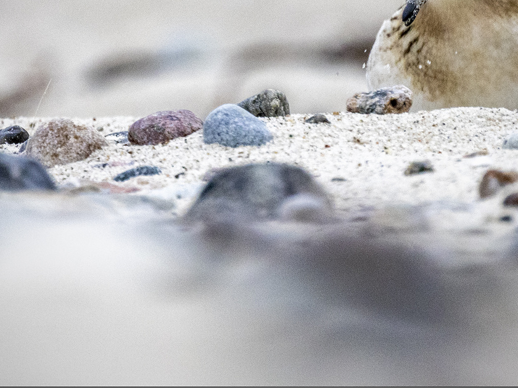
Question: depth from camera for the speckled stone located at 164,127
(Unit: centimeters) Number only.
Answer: 28.8

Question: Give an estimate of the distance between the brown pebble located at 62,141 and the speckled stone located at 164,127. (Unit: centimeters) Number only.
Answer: 3.1

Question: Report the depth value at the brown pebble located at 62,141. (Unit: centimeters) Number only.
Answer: 27.4

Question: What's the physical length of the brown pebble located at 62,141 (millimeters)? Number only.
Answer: 23

